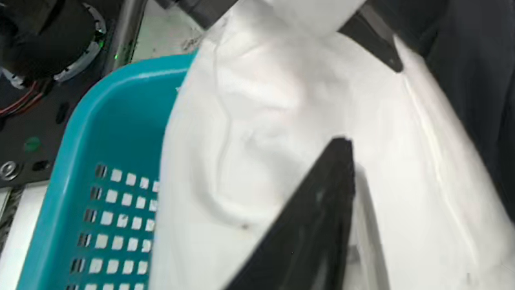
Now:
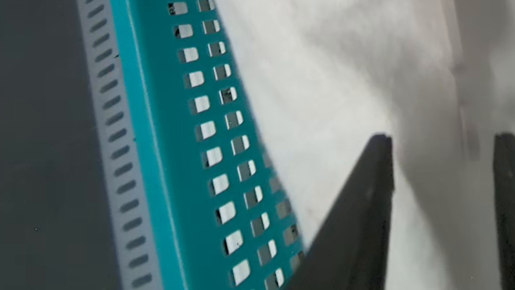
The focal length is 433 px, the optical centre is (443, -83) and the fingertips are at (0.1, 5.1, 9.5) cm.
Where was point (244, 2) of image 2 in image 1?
[187, 247]
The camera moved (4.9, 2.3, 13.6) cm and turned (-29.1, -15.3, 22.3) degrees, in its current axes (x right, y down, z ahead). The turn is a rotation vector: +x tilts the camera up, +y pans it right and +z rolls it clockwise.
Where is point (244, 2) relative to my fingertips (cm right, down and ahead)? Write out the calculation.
In image 1: (187, 247)
Lens distortion: small, but non-square pixels can throw off triangulation
Depth by eye ≈ 12.5 cm
Right of the camera ≈ -5.7 cm
Down from the camera ≈ 2.3 cm
From the fingertips = (right, down, depth) − fingertips = (-5.7, 2.3, 12.5) − (0.1, 5.1, 9.5) = (-5.8, -2.8, 3.0) cm
Between the fingers? no
